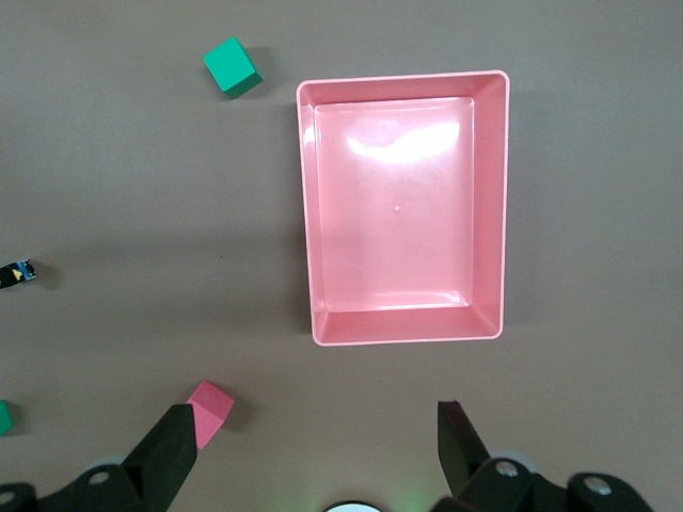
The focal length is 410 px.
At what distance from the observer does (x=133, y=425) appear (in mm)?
673

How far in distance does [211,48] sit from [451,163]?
359 millimetres

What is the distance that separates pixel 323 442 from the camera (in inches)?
26.48

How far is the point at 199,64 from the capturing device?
55.2cm

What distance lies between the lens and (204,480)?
0.693m

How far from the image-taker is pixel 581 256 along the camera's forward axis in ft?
1.962

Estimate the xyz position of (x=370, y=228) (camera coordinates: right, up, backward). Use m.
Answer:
(0.038, 0.042, -0.596)

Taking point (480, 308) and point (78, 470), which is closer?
point (480, 308)

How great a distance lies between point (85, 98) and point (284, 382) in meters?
0.499

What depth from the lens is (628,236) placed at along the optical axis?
0.590 meters

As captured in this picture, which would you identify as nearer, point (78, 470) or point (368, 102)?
point (368, 102)

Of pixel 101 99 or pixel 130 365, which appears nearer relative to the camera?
pixel 101 99

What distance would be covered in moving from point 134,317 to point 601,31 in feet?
2.523

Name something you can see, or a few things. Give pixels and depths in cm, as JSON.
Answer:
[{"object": "pink tray", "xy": [492, 214], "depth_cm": 52.8}]

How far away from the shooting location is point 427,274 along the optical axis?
23.96 inches

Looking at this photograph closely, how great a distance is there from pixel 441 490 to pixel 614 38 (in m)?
0.720

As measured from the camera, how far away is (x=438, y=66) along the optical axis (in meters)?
0.547

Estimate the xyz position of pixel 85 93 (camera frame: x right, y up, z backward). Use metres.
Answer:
(-0.355, 0.226, -0.562)
